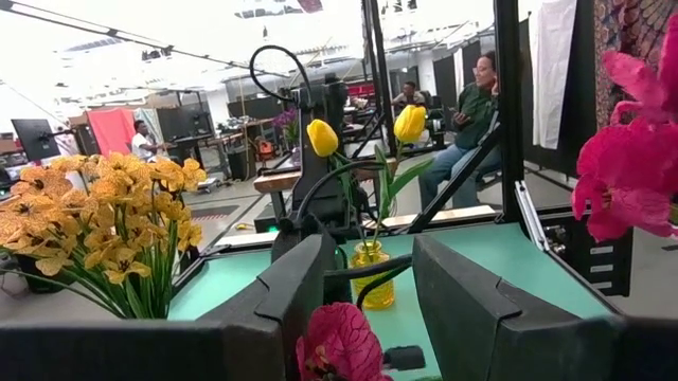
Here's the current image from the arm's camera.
How far is the yellow tulip at pixel x=321, y=132 displaced sideways from the gripper fingers? [centimetres] Count left as positive. 3.5
find the forward offset of the yellow tulip at pixel x=321, y=132 from the fingertips along the gripper's axis
[centimetres] 31.9
